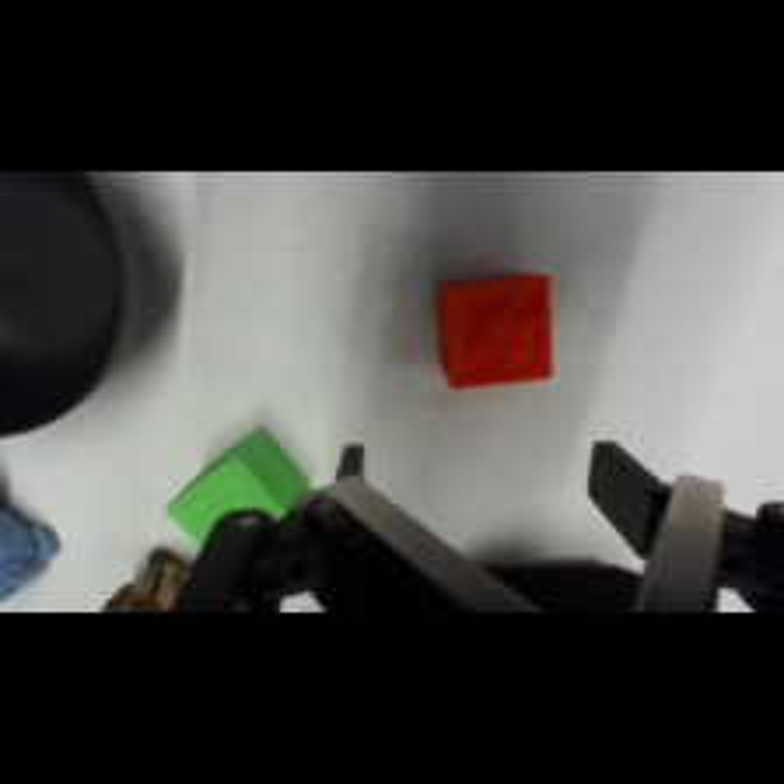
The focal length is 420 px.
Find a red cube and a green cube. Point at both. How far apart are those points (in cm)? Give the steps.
Red cube: at (498, 330), depth ≈ 22.2 cm
Green cube: at (257, 474), depth ≈ 24.6 cm
Difference across the image ≈ 15.6 cm
Depth difference = 24.6 - 22.2 = 2.4 cm
Distance = √(difference across the image² + depth difference²) = √(15.6² + 2.4²) = 15.8 cm
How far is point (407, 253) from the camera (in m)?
0.258
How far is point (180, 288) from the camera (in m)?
0.263
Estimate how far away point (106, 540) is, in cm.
30.5
